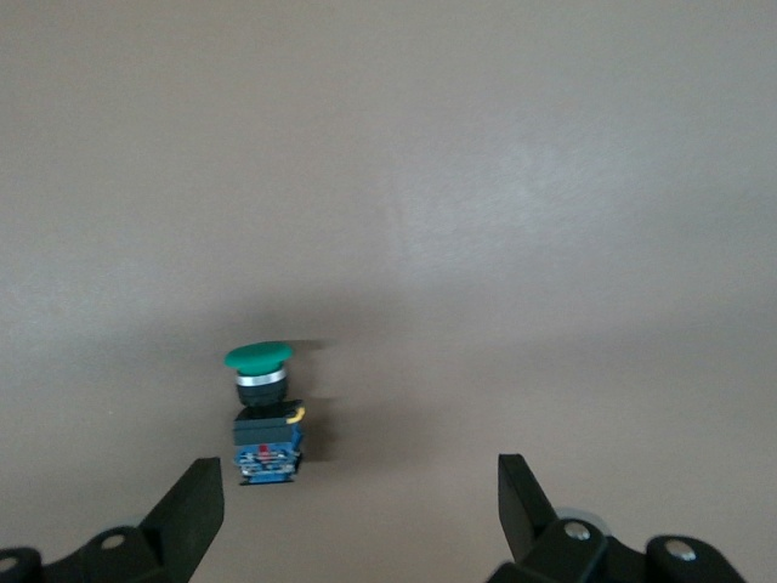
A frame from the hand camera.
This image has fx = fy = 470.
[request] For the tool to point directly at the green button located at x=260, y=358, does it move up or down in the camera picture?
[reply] Head up to aim at the green button located at x=260, y=358.
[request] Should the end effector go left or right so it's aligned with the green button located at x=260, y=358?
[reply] Left, I think.
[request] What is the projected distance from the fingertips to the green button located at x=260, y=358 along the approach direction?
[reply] Looks like 9.9 centimeters.
